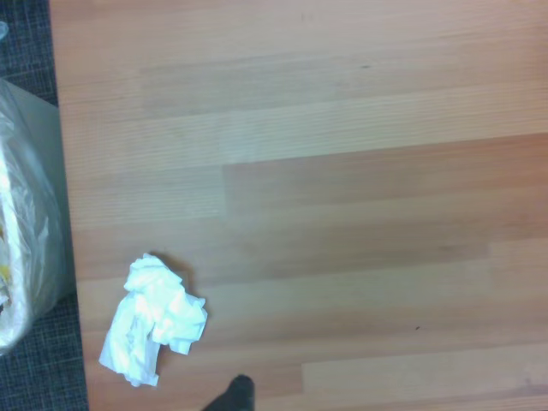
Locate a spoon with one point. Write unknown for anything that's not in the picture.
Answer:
unknown
